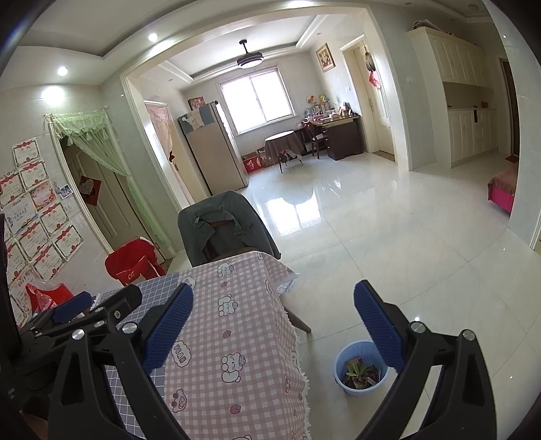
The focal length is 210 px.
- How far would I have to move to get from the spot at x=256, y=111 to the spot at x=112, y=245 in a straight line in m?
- They're about 4.10 m apart.
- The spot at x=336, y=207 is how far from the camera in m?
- The spot at x=336, y=207 sits about 2.23 m away.
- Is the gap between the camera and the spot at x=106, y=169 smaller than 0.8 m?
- No
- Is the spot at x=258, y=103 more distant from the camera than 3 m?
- Yes
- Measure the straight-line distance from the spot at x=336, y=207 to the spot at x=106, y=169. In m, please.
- It's about 2.75 m.
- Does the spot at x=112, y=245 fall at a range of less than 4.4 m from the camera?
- Yes
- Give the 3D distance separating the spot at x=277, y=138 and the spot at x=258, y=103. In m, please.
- It's about 1.53 m.
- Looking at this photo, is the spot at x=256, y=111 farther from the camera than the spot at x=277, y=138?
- Yes
